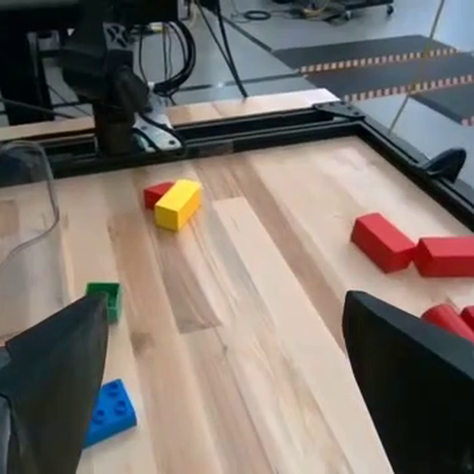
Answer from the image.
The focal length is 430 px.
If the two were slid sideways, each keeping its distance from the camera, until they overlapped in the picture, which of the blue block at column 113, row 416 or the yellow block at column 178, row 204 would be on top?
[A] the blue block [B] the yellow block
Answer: A
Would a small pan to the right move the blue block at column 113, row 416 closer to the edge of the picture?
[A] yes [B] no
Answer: A
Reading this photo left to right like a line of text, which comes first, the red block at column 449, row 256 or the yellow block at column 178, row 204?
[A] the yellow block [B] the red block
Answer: A
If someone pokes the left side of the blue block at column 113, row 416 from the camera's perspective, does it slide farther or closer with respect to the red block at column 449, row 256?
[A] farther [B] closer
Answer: B
